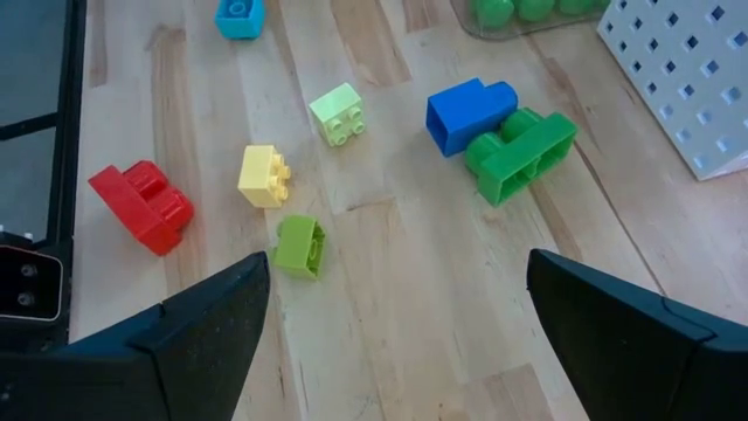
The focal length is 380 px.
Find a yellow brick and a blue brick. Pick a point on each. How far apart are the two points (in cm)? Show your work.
Yellow brick: pixel (265, 171), depth ~ 24.4 cm
Blue brick: pixel (469, 109), depth ~ 24.9 cm
Difference in the image plane ~ 13.8 cm
Depth difference = 24.9 - 24.4 = 0.5 cm
Straight-line distance = sqrt(difference in the image plane**2 + depth difference**2) = sqrt(13.8**2 + 0.5**2) = 13.8 cm
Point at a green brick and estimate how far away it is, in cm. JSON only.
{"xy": [299, 250], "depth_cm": 22.1}
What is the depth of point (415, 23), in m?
0.324
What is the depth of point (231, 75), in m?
0.320
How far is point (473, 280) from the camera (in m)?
0.236
